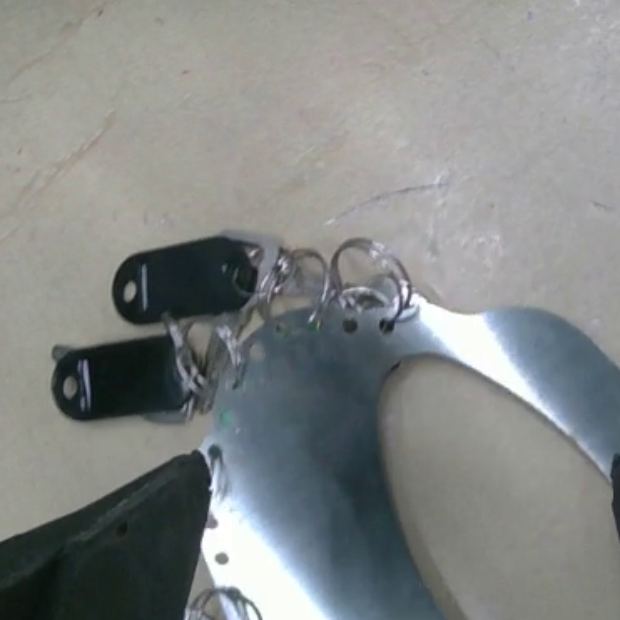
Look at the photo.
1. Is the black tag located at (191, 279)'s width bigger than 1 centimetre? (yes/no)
Yes
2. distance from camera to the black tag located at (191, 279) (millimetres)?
210 millimetres
